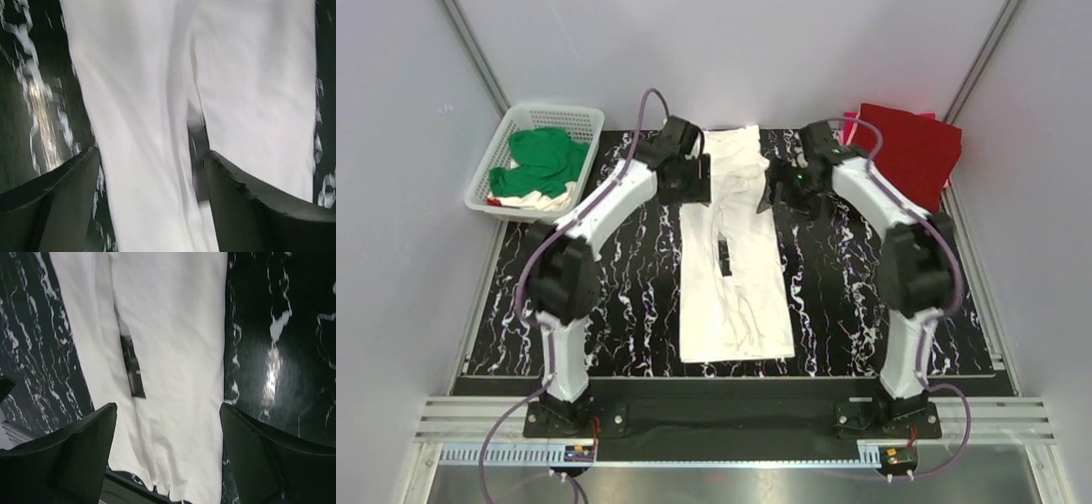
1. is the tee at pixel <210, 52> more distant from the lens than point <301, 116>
No
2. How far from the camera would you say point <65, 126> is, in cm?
25.1 cm
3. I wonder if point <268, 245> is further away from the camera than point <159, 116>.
No
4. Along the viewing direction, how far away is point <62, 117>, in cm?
24.7 cm
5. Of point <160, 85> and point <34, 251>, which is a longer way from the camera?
Point <160, 85>
